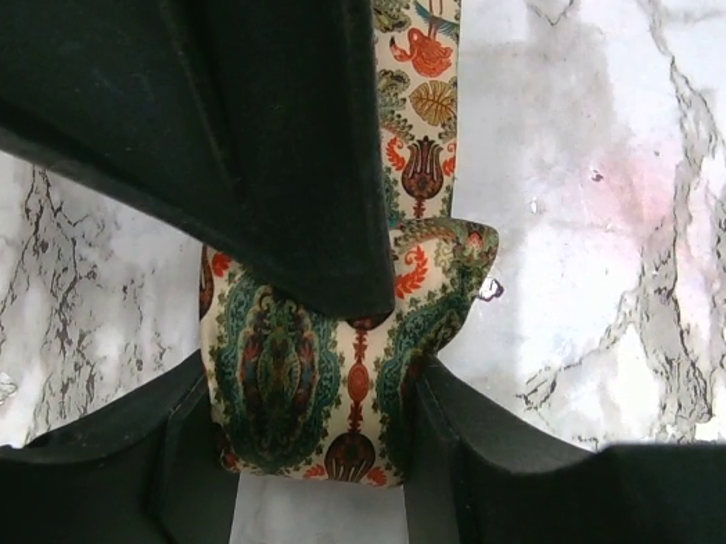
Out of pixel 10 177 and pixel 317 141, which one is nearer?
pixel 317 141

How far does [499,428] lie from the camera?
0.082 metres

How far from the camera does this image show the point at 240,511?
147mm

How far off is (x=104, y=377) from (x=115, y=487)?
0.318 feet

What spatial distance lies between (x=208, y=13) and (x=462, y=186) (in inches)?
4.38

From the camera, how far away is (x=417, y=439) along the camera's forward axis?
0.345ft

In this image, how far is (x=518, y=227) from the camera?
16.5 cm

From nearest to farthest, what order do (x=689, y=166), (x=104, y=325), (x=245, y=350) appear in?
(x=245, y=350) < (x=104, y=325) < (x=689, y=166)

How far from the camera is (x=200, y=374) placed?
0.107 meters

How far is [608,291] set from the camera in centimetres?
16.4

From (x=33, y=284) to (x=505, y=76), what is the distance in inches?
6.10

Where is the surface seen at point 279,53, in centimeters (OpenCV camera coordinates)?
(-1.1, -2.9, 7.0)

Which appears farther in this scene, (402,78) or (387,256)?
(402,78)

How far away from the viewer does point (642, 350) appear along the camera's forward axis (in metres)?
0.162

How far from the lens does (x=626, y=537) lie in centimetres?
3.5

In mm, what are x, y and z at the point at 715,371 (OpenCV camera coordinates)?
(104, 30, 163)

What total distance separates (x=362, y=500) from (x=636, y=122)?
142 millimetres

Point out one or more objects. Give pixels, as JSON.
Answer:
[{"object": "paisley tie", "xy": [313, 370]}]
